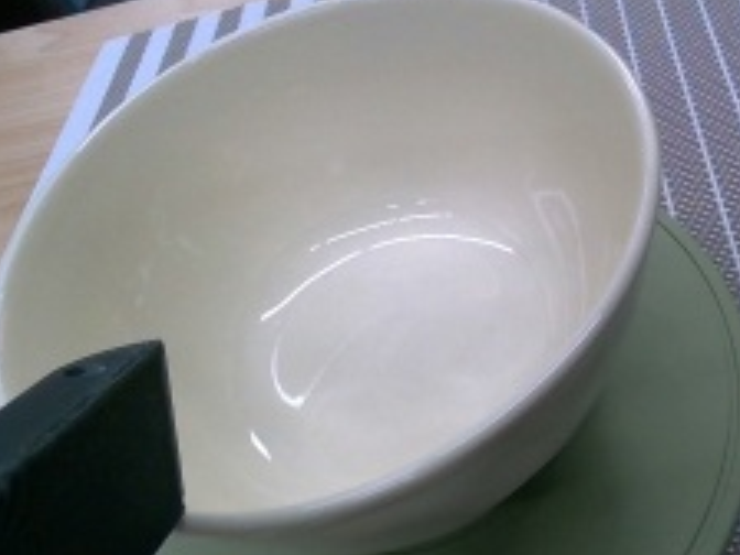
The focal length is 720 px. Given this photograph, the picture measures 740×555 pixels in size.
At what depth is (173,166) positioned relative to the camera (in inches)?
6.90

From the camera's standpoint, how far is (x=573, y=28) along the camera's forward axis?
135 millimetres

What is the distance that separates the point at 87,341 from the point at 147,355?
6.7 cm

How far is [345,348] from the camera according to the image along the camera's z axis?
179 millimetres

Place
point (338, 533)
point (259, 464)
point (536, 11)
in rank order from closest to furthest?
point (338, 533) → point (536, 11) → point (259, 464)

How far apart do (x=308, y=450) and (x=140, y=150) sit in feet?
0.254

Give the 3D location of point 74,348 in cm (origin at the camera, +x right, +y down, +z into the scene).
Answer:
(-5.4, 1.3, 14.0)

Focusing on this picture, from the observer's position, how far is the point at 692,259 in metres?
0.170

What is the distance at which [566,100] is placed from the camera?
0.476 ft

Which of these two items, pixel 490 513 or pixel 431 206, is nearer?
pixel 490 513

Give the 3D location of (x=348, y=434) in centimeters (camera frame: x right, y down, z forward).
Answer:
(-0.5, 3.6, 16.5)

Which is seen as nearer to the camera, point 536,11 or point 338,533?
point 338,533

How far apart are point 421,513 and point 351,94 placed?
0.110 meters

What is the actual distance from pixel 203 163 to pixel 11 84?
8.99 inches

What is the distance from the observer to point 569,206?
0.509ft

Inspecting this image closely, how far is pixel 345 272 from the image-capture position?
0.190 meters

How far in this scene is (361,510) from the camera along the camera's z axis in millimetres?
87

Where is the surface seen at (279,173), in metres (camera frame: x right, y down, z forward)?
(-0.022, -0.026, 0.186)

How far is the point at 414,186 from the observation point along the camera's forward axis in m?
0.186

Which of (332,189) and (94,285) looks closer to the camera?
(94,285)

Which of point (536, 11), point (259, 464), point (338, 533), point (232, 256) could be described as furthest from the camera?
point (232, 256)

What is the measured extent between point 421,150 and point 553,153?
0.037m

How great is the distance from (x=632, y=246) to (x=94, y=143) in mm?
120
